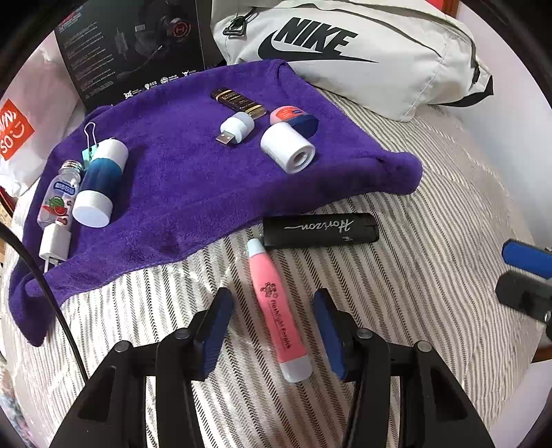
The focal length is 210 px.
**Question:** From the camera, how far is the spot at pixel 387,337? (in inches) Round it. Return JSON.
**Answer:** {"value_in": 4}

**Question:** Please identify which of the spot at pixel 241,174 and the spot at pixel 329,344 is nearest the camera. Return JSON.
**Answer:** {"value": "spot at pixel 329,344"}

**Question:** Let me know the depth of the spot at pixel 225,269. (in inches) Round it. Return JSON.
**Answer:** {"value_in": 5}

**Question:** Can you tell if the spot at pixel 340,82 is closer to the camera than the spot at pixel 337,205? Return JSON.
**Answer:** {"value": false}

